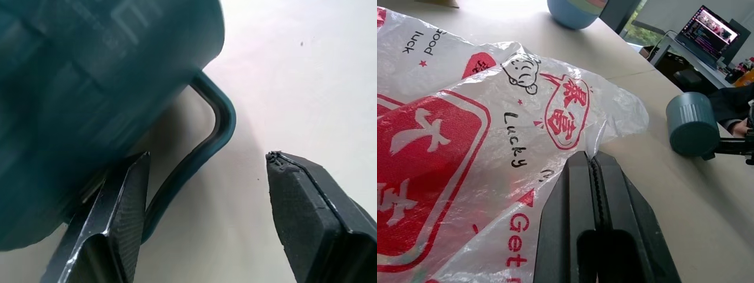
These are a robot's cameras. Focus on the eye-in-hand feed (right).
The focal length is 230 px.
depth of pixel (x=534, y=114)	148 mm.
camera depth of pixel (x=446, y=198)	114 mm.
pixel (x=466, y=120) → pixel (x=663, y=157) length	300 mm.
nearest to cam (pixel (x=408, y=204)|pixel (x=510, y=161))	Pixel (x=408, y=204).
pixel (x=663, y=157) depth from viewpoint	347 mm.
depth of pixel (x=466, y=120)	125 mm.
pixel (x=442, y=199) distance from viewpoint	113 mm.
